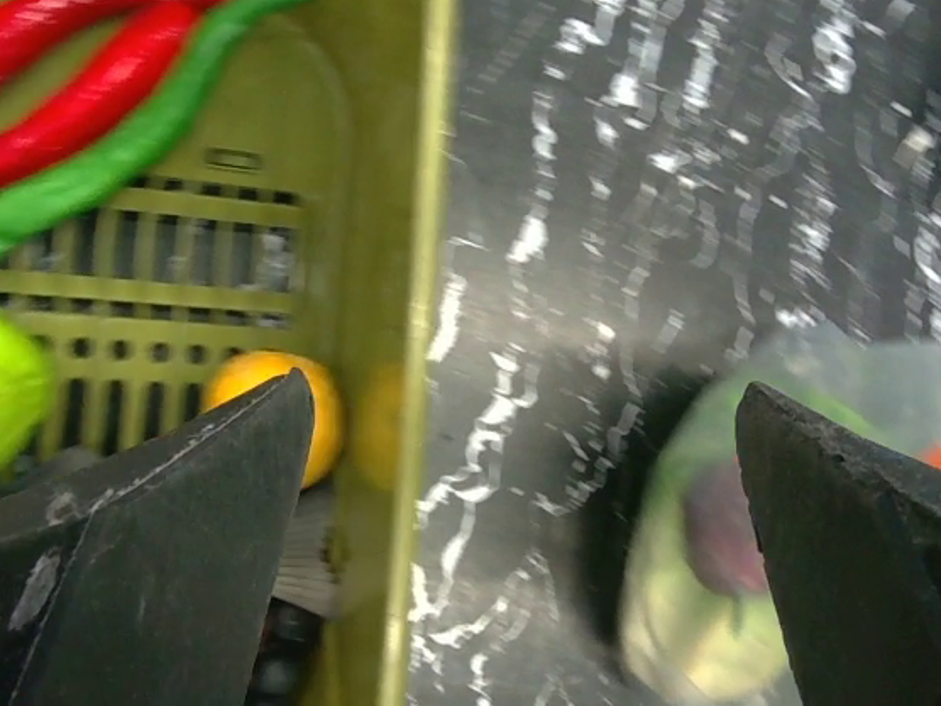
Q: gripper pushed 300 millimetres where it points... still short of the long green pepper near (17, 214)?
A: no
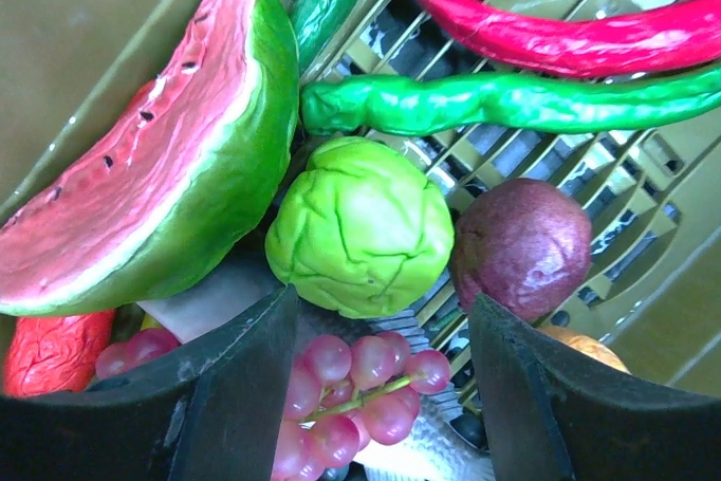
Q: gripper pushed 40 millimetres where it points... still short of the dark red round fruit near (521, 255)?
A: no
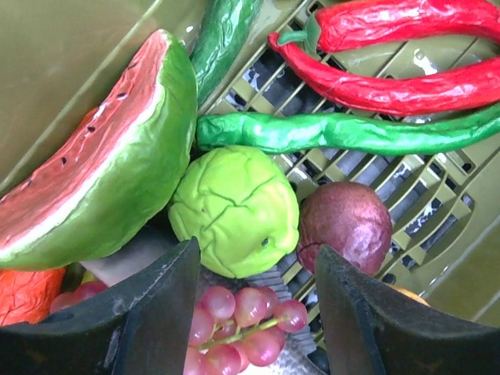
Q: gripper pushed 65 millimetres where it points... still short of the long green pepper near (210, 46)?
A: yes
